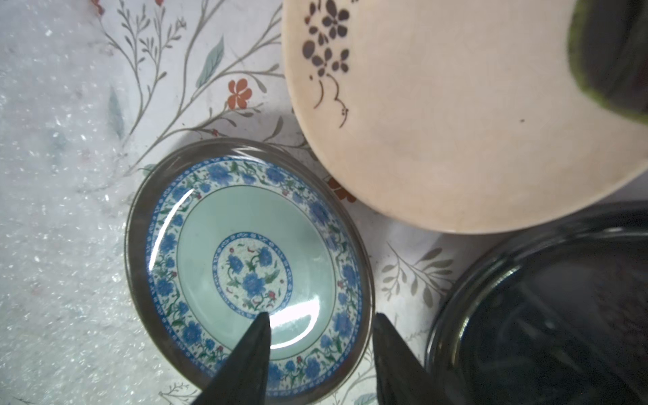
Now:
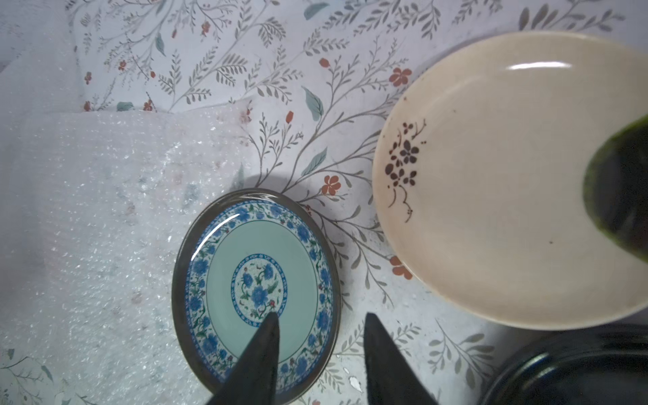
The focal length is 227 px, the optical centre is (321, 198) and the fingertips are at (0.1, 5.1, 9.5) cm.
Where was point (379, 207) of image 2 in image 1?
[299, 109]
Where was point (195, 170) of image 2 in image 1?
[45, 106]
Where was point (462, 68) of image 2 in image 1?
out of view
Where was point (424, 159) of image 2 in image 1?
[358, 27]
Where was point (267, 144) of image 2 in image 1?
[139, 47]
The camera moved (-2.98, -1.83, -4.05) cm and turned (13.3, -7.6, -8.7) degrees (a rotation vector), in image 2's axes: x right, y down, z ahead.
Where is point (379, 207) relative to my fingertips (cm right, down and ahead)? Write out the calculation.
In image 1: (299, 109)
Lens distortion: small, but non-square pixels can throw off triangulation
Estimated depth ~ 15.0 cm
Right of the camera = (x - centre x) * depth / focal length = (379 - 321) * 15.0 / 227 = 3.8 cm
Down from the camera = (y - centre y) * depth / focal length = (207 - 198) * 15.0 / 227 = 0.6 cm
From the fingertips = (right, down, depth) - fingertips = (3.8, 0.6, 15.0) - (0.1, 5.1, 9.5) = (3.7, -4.5, 5.5) cm
If I closed now, would that point be between the fingertips? no
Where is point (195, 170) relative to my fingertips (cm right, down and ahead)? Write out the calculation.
In image 1: (45, 106)
Lens distortion: small
Without the rotation = (45, 106) rotated by (-13.3, 7.6, 8.7) degrees = (135, 140)
Disparity in x = 135 - 195 = -60 px
Pixels from centre = 135 - 321 = -186 px
Depth = (focal length * move right - pixels from centre * move ahead) / disparity = (227 * (-2.98) - (-186) * (-4.05)) / (-60) = (-676.46 - 753.3) / (-60) = -1429.76 / (-60) = 23.8 cm
Right of the camera ~ -13.3 cm
Down from the camera ~ -2.7 cm
From the fingertips = (right, down, depth) - fingertips = (-13.3, -2.7, 23.8) - (0.1, 5.1, 9.5) = (-13.4, -7.8, 14.3) cm
If I closed now, would that point be between the fingertips? no
